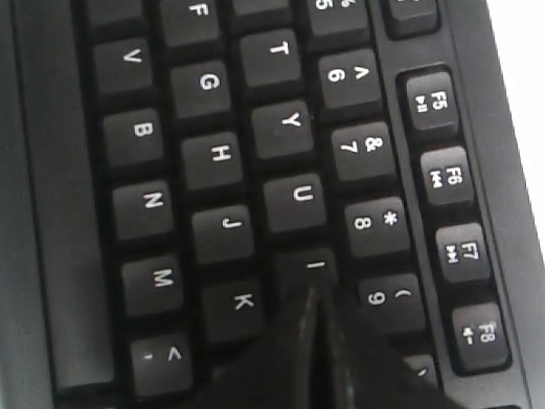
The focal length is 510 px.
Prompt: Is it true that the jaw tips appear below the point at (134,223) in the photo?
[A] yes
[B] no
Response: [A]

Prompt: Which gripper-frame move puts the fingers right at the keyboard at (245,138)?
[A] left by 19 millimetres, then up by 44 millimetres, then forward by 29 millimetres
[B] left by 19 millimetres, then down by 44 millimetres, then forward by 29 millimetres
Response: [A]

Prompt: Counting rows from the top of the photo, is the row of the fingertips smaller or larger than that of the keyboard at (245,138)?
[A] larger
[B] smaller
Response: [A]

